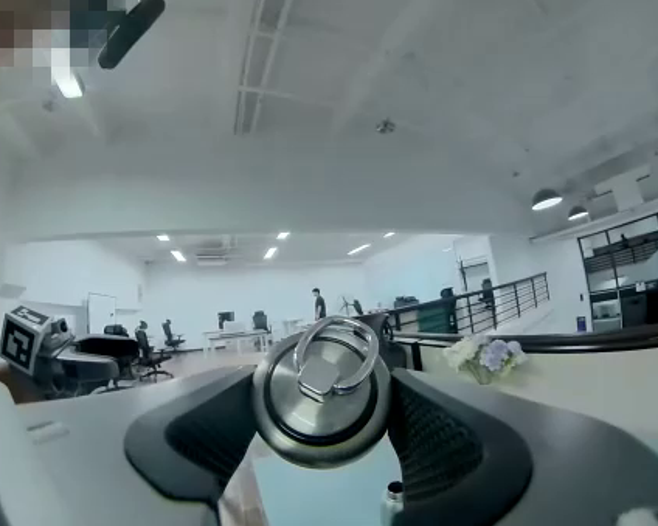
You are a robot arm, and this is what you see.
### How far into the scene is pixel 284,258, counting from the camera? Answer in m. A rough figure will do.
5.7

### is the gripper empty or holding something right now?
holding something

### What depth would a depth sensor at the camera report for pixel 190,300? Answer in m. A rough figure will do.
5.2

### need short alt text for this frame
Gripper holding a round metal object in an office

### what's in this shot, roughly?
A dark two-fingered gripper holds a round metal piece with a ring on top, with a bright white office of desks and chairs, a black railing and some pale flowers behind it.

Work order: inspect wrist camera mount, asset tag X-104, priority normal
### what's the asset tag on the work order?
X-104

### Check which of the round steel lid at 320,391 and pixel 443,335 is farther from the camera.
pixel 443,335

